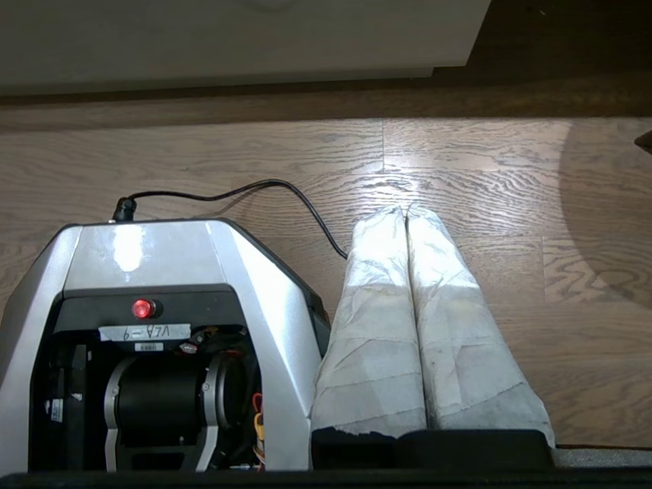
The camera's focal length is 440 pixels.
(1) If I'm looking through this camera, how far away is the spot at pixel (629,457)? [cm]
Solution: Looks like 73.9 cm.
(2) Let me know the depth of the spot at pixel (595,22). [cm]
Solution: 82.0 cm, roughly.
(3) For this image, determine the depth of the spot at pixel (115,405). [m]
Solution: Estimated at 0.662 m.
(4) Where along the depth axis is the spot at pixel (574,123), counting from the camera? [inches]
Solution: It's roughly 32.0 in from the lens.
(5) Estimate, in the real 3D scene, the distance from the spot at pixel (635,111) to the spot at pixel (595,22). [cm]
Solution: Just about 19.3 cm.
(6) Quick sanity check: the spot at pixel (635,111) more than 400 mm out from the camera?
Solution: yes
